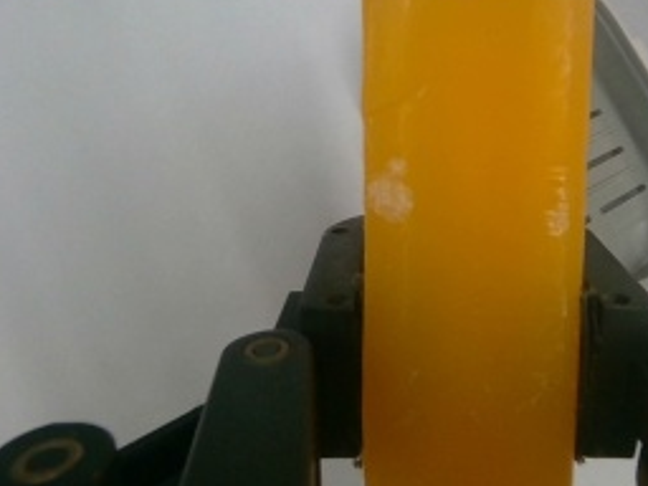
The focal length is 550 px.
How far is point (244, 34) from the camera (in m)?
0.225
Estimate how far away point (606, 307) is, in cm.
7.5
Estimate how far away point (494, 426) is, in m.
0.076
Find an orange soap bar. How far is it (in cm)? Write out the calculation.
Location: (477, 29)
Edges: (365, 241), (583, 241)
Size in the image = 583 - 365 = 218 px
Real size ~ 3.0 cm
Distance = focal length * real size / size in the image = 550 * 3.0 / 218 = 7.6 cm
